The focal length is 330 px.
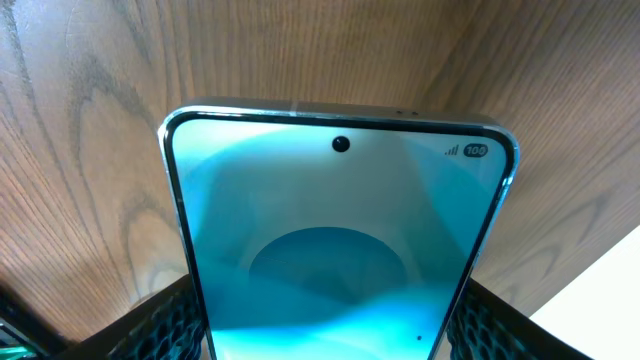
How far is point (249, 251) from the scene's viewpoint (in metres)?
0.081

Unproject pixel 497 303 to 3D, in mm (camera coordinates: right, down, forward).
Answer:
(40, 28, 74)

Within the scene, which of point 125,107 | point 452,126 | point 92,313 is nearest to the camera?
point 452,126

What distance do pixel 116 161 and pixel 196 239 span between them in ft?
0.666

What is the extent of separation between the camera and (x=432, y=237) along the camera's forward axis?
77 mm

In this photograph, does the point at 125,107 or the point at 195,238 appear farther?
the point at 125,107

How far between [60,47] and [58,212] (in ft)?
0.491

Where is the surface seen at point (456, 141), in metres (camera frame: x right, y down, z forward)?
(0.027, -0.008, 0.065)

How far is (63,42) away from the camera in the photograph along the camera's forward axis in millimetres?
180

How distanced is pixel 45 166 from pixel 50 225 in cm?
7.2

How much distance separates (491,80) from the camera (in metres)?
0.232

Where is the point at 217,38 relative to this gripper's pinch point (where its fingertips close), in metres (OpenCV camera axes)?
(-0.060, -0.116, 0.093)

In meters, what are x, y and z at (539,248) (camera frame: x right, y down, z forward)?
(0.278, 0.087, 0.412)

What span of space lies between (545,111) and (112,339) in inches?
12.07

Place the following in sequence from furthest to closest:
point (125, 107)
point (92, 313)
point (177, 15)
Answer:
point (92, 313)
point (125, 107)
point (177, 15)

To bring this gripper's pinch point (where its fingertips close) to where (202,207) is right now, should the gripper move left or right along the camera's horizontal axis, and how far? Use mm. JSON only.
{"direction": "left", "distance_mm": 27}

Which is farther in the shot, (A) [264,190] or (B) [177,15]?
(B) [177,15]

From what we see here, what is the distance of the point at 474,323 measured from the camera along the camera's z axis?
7.7 centimetres

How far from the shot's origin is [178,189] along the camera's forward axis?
73 millimetres

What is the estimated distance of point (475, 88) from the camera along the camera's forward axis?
235 mm

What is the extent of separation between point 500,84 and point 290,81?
15.2cm

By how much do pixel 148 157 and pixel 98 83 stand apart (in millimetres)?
61

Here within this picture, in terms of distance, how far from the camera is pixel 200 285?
8.6 cm

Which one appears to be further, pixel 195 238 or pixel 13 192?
pixel 13 192

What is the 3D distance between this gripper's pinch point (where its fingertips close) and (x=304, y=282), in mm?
13

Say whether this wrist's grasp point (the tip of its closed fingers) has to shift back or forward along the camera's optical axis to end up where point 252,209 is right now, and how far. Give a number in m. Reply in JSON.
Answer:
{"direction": "back", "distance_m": 0.020}

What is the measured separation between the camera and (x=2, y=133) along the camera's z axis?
0.700ft
